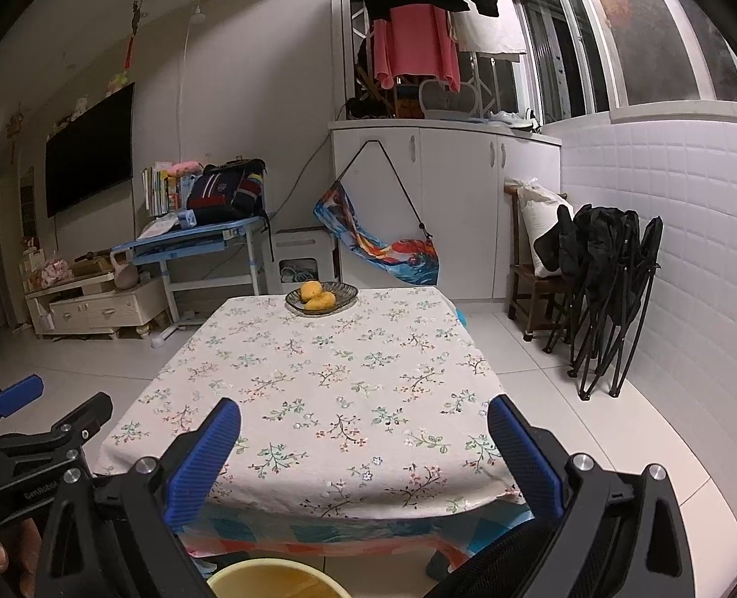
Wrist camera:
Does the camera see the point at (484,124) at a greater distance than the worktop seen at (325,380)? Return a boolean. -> true
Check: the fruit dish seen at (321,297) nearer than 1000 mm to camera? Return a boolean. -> true
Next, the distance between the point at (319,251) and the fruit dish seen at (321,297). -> 903 mm
